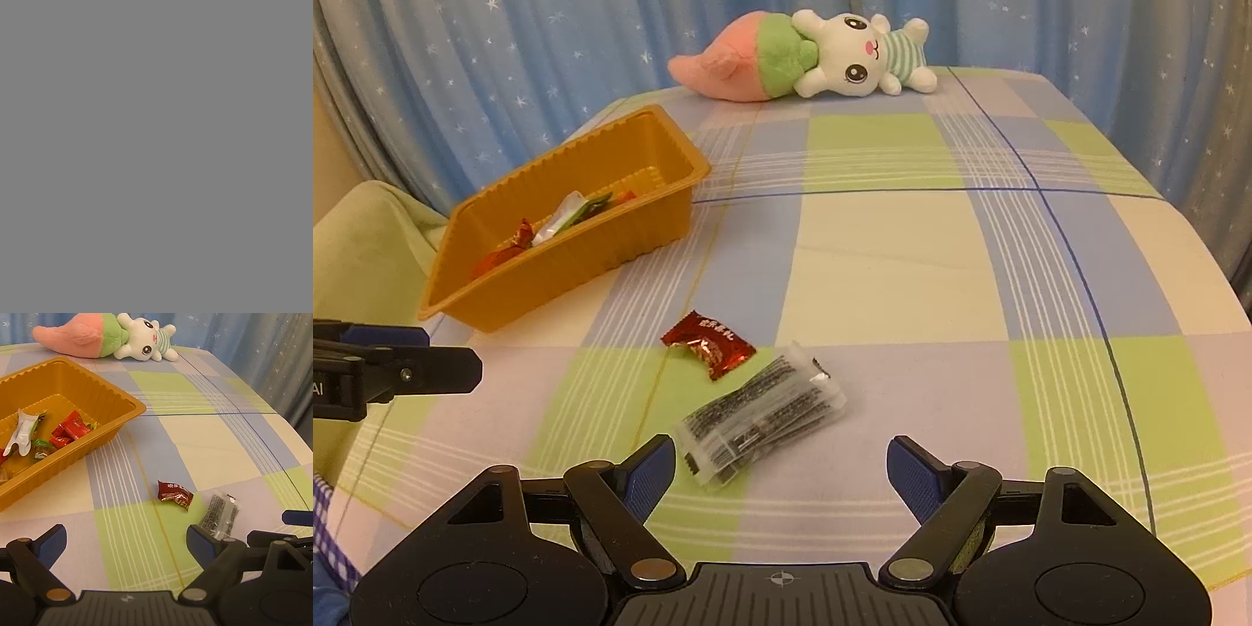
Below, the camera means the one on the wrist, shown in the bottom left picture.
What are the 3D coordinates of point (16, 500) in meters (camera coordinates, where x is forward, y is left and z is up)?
(0.248, 0.171, -0.039)

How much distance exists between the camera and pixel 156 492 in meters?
0.313

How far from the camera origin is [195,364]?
2.163 ft

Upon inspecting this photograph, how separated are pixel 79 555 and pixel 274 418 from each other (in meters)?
0.567

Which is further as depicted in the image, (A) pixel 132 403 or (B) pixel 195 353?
(B) pixel 195 353

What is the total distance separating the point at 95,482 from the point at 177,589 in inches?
6.68

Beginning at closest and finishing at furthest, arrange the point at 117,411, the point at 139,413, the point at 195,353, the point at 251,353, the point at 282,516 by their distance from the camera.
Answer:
the point at 282,516, the point at 139,413, the point at 117,411, the point at 195,353, the point at 251,353

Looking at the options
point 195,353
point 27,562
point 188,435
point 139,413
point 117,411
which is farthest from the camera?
point 195,353

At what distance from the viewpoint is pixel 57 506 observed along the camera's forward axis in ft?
0.854

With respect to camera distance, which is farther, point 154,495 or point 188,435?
point 188,435

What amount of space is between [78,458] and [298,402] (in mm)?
1472

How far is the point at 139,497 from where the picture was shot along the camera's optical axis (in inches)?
11.80

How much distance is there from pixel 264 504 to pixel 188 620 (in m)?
0.341

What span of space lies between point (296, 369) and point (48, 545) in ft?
4.882

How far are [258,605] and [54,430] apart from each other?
332mm

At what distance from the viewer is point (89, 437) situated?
0.259 meters

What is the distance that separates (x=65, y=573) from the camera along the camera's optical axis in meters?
0.211

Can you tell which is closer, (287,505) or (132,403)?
(132,403)

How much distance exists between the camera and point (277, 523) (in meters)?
0.326

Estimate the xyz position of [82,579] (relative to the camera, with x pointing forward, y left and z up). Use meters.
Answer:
(0.213, 0.074, -0.115)

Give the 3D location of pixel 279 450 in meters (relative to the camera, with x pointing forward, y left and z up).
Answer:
(0.463, -0.274, 0.043)

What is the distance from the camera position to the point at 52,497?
0.265m

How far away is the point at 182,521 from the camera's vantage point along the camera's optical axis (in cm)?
29.2
